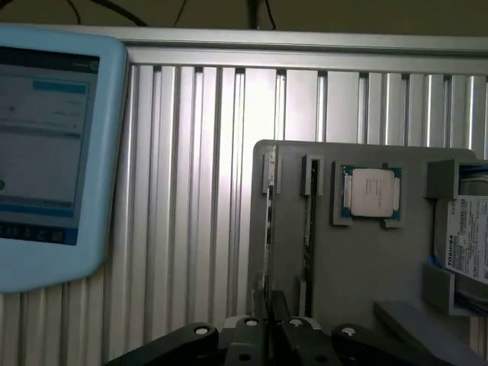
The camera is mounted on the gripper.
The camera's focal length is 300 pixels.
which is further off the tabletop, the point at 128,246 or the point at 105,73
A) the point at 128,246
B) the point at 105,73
B) the point at 105,73
